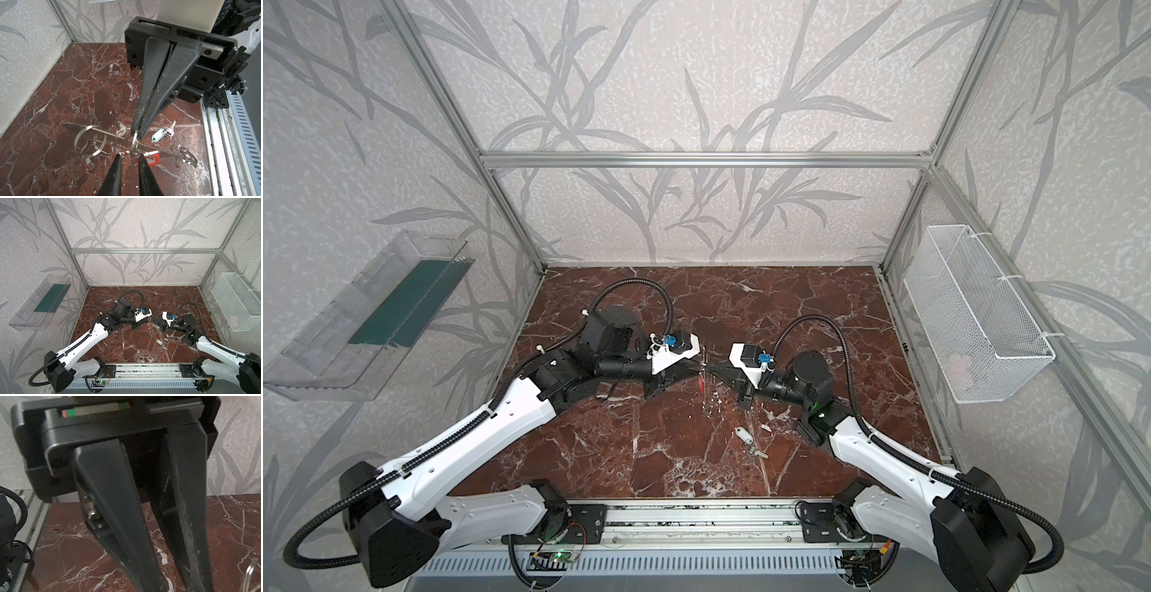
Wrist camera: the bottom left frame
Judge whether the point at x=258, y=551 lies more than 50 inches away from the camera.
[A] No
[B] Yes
A
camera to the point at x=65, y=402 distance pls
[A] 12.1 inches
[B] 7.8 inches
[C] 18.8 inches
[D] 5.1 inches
D
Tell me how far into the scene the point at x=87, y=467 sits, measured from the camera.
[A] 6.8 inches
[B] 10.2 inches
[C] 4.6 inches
C
